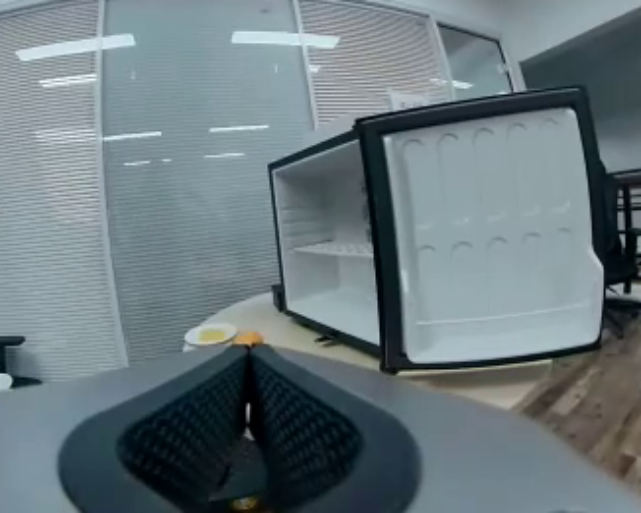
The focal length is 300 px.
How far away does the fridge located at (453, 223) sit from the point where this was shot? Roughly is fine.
0.49 m
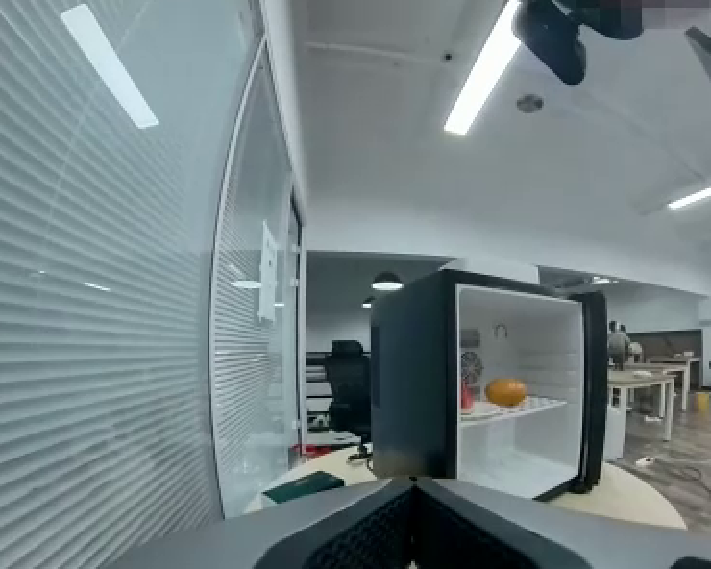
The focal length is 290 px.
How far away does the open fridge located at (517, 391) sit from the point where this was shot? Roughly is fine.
0.54 m
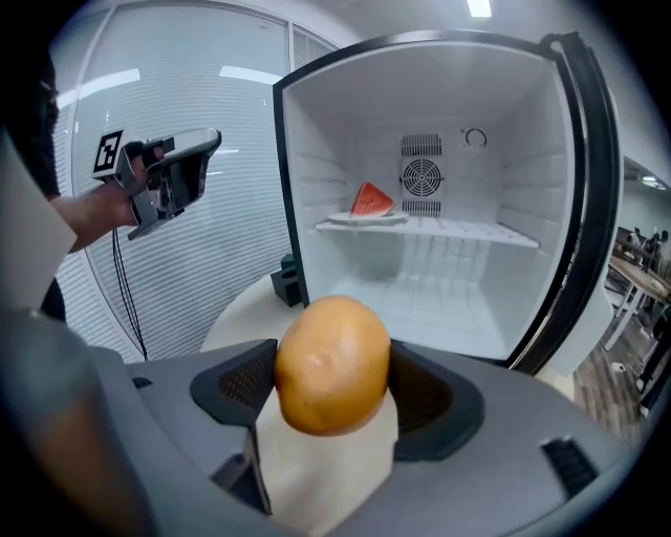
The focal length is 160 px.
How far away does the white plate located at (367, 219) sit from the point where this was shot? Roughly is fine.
0.23 m
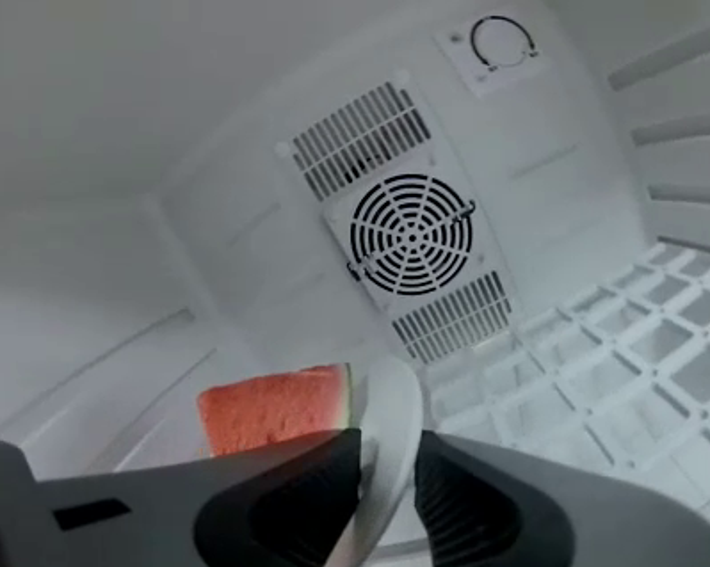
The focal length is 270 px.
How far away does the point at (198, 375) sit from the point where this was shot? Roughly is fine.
0.18 m
